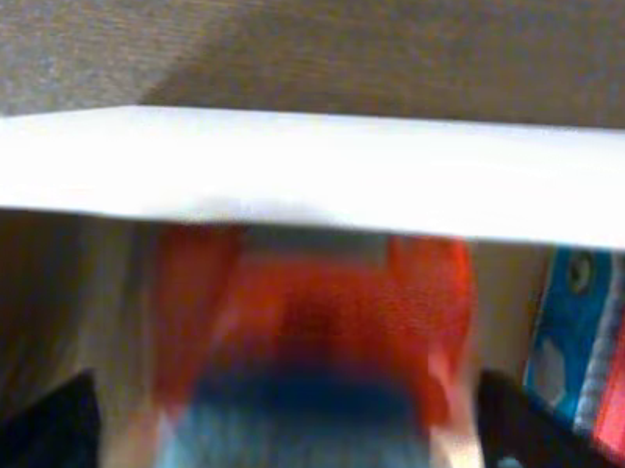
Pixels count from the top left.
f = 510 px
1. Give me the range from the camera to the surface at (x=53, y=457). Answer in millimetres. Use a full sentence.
The surface at (x=53, y=457) has a depth from the camera of 74 millimetres.
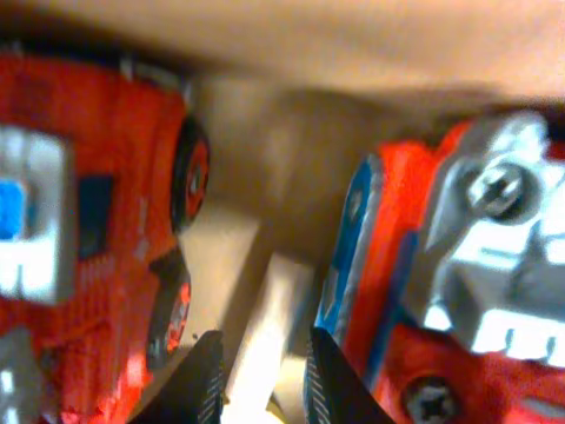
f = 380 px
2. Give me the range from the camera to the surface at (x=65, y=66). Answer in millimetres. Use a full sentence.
The surface at (x=65, y=66) has a depth from the camera of 79 millimetres.
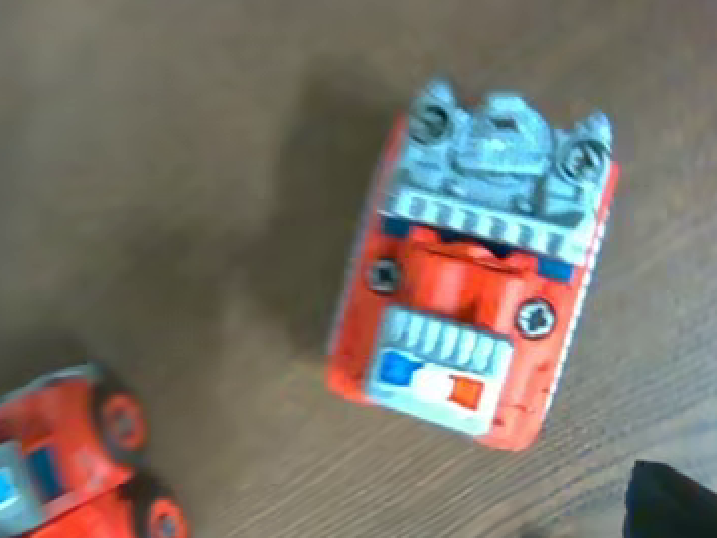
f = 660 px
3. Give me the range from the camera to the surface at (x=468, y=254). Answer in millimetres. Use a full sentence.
The surface at (x=468, y=254) has a depth from the camera of 174 millimetres.
